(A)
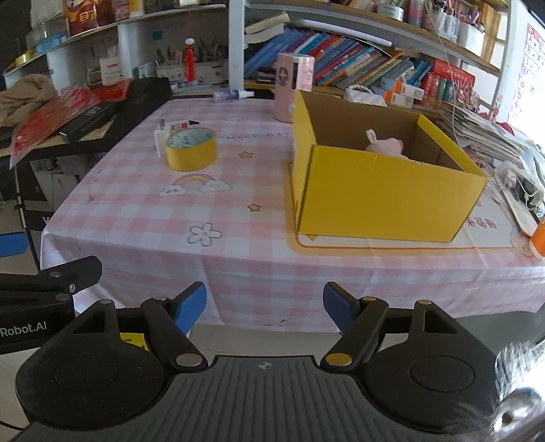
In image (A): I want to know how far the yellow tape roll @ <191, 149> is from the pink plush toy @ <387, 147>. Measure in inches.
approx 11.5 inches

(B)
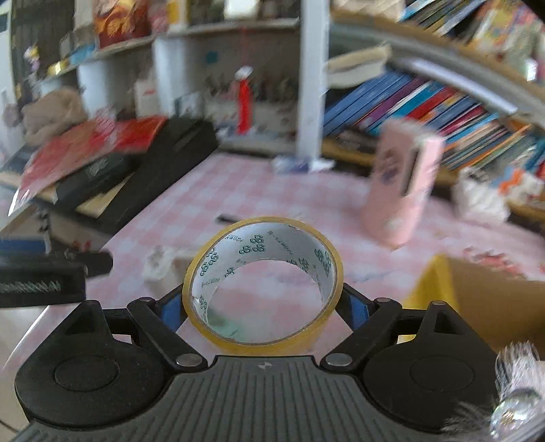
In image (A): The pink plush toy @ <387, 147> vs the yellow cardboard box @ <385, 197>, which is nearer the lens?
The nearer one is the yellow cardboard box.

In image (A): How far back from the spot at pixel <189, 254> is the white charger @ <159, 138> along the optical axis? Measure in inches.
4.7 inches behind.

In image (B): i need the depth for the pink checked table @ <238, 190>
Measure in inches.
It's 16.9 inches away.

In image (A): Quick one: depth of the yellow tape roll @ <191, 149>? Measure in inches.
14.3 inches or so.

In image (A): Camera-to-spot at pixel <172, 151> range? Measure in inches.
About 14.4 inches.

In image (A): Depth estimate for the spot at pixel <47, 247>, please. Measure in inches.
About 11.3 inches.

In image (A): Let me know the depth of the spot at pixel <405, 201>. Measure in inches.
Close to 9.9 inches.

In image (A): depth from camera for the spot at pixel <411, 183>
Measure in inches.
About 9.2 inches from the camera.

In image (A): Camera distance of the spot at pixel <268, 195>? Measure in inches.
It's about 13.8 inches away.

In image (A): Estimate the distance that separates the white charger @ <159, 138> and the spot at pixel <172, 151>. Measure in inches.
Just about 2.3 inches.

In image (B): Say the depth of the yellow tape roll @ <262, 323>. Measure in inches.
That's 9.3 inches.

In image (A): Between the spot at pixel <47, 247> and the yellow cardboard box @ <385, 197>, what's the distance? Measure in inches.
I get 18.6 inches.

